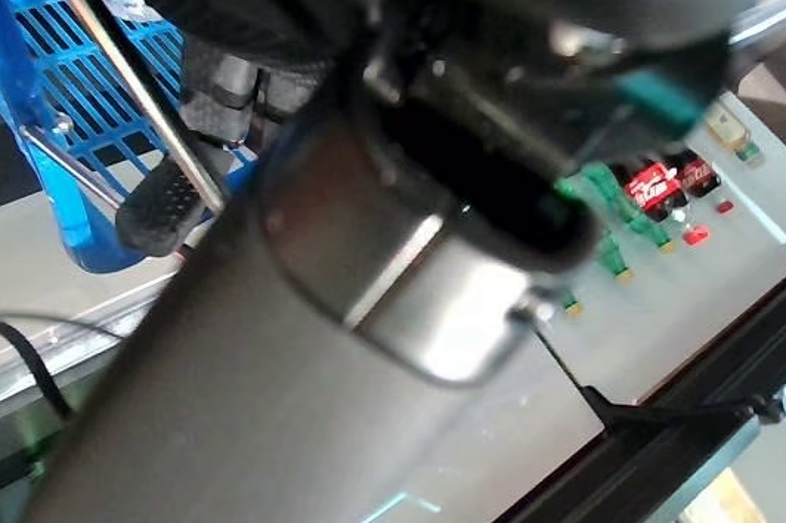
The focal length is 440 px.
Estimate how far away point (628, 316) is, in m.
0.80
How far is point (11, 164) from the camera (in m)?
0.67
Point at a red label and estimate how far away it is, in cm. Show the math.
Position in the image: (652, 185)
Endpoints: (644, 170), (662, 200)
Apparent size = sqrt((662 - 644)^2 + (200 - 170)^2) = 35 px
Physical size ≈ 4.9 cm
Depth = focal length * physical size / apparent size = 440 * 4.9 / 35 = 61.6 cm
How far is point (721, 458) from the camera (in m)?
0.46
